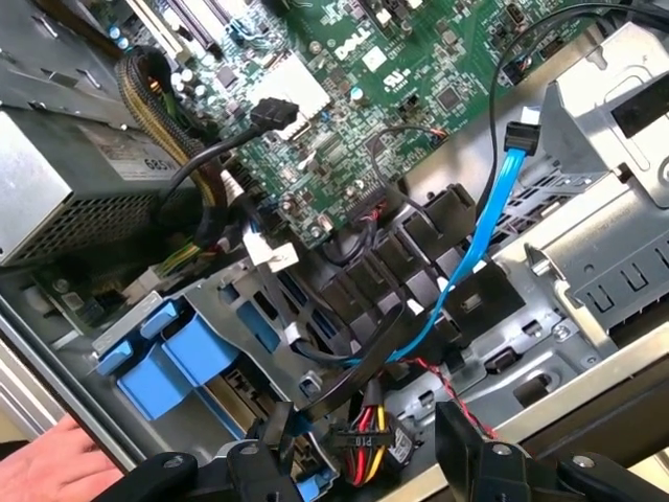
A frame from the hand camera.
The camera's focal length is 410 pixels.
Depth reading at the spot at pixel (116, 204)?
21.2 centimeters
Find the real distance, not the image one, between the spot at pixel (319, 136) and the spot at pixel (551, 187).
15.7 centimeters
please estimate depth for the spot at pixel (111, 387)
20.4 centimeters
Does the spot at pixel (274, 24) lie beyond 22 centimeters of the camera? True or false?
true
